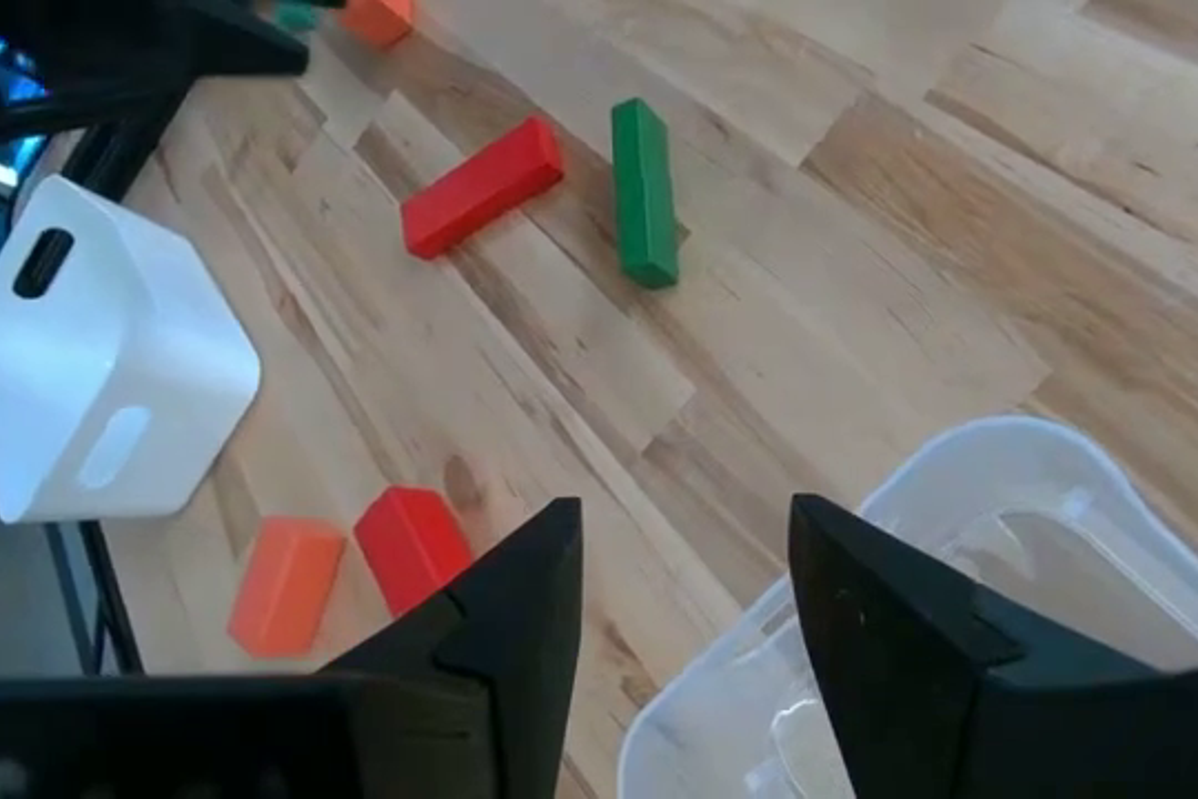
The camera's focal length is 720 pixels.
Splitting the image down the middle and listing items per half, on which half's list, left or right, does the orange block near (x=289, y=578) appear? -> Left.
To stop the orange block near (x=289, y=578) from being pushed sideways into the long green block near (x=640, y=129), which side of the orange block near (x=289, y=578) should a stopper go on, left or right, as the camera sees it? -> Right.
